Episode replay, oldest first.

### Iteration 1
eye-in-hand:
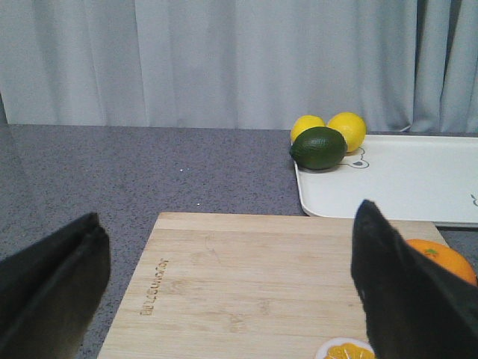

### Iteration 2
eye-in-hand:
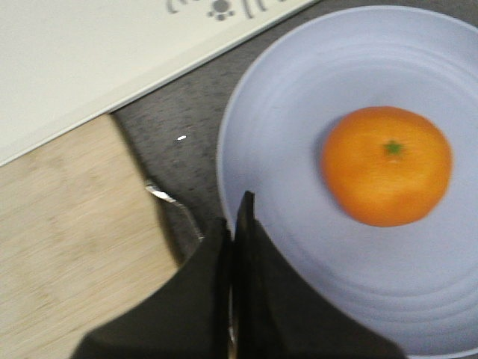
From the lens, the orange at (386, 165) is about 7.9 inches away.
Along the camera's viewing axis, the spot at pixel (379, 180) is 7.9 inches out.
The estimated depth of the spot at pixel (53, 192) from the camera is 10.2 inches.
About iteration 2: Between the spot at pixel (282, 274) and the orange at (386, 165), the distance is 5.4 inches.
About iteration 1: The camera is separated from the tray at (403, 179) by 21.8 inches.
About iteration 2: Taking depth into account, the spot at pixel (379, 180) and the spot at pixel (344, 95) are 3.5 inches apart.
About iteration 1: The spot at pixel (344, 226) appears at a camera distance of 16.8 inches.
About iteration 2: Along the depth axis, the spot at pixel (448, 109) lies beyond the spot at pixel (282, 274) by 6.9 inches.
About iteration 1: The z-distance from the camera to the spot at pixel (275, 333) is 11.9 inches.
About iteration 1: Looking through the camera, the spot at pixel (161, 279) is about 13.9 inches away.
